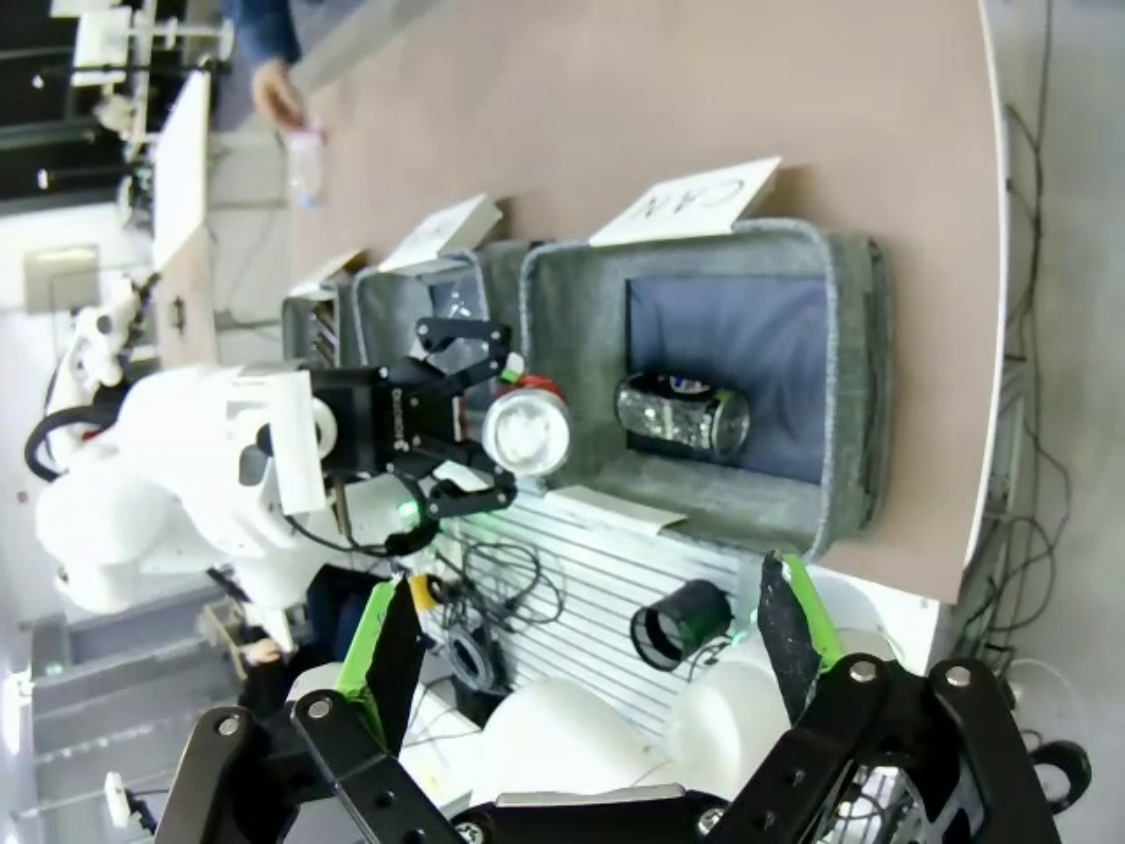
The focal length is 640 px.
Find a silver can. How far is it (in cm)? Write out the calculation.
Location: (682, 412)
Opposite edges: (615, 393), (750, 429)
Size in the image = √((750 − 615)² + (429 − 393)²) = 140 px
Physical size ≈ 11.9 cm
Distance from the camera = focal length × physical size ÷ size in the image = 640 × 11.9 ÷ 140 = 54.4 cm
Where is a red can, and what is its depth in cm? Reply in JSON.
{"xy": [524, 431], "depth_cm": 39.5}
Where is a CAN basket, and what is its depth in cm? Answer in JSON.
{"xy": [855, 387], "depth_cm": 36.7}
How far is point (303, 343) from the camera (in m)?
1.052
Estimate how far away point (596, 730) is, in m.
0.429
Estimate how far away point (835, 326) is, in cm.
34.2
